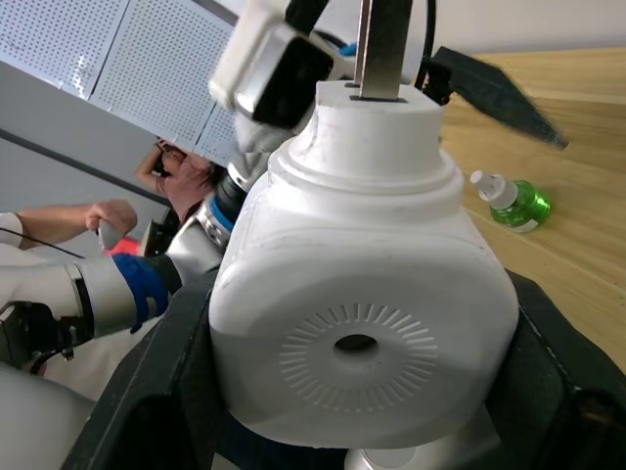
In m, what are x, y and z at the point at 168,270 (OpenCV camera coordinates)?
(-0.134, 0.034, 0.354)

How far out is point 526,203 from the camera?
336 mm

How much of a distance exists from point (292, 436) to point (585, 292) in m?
0.29

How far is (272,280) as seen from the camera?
0.06 m

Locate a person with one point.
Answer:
(186, 175)

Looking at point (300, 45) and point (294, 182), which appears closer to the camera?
point (294, 182)

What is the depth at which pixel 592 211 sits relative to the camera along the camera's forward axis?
0.31 metres

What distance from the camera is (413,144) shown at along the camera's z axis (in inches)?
2.48

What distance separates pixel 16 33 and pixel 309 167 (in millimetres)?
1476

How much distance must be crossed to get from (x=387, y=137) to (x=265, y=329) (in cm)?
3.8

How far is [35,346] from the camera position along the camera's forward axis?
0.911ft

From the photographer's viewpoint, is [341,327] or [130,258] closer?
[341,327]

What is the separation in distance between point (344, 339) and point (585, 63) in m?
0.44

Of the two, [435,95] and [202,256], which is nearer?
[435,95]

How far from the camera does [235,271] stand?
62 mm

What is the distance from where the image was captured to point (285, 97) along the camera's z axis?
6.53 inches

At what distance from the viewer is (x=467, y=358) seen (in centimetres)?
7.0

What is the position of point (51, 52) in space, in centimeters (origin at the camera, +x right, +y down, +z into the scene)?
(-80.0, -55.4, 115.4)
